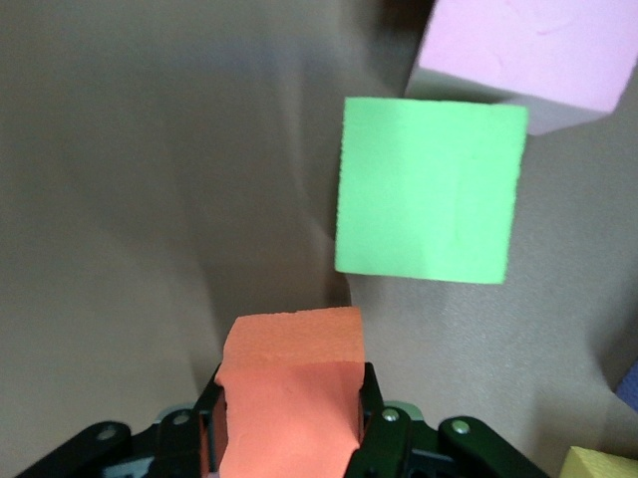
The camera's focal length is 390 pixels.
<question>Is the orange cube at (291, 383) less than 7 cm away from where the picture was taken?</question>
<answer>No.</answer>
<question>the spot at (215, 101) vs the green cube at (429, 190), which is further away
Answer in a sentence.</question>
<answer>Seen from the camera, of the spot at (215, 101) and the green cube at (429, 190) the further one is the spot at (215, 101).</answer>
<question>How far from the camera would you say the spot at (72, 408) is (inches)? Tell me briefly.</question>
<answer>The spot at (72, 408) sits 8.9 in from the camera.</answer>
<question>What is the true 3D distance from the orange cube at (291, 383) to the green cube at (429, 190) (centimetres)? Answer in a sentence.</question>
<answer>The distance from the orange cube at (291, 383) to the green cube at (429, 190) is 8.1 cm.</answer>
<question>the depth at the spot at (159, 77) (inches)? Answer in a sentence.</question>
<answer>The spot at (159, 77) appears at a camera distance of 7.5 in.</answer>
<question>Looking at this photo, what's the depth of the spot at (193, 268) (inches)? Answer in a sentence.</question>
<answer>Looking through the camera, the spot at (193, 268) is about 8.0 in away.</answer>
